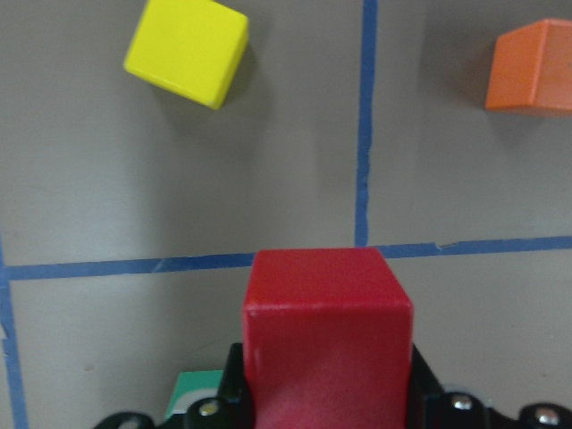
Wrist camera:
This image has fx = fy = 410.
- the surface at x=84, y=101 observed depth: 254 mm
- estimated depth of the surface at x=442, y=55: 268 mm
- the surface at x=124, y=138 depth (from camera): 260 mm
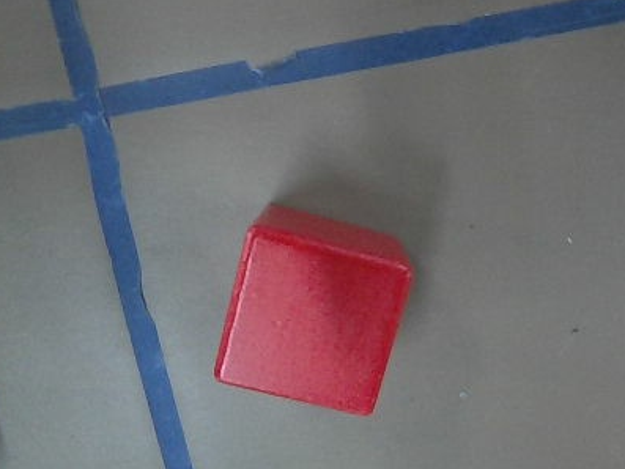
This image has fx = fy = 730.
- the surface at x=454, y=324 observed depth: 257 mm
- estimated depth of the surface at x=340, y=331: 210 mm
- the surface at x=400, y=88 depth (from camera): 244 mm
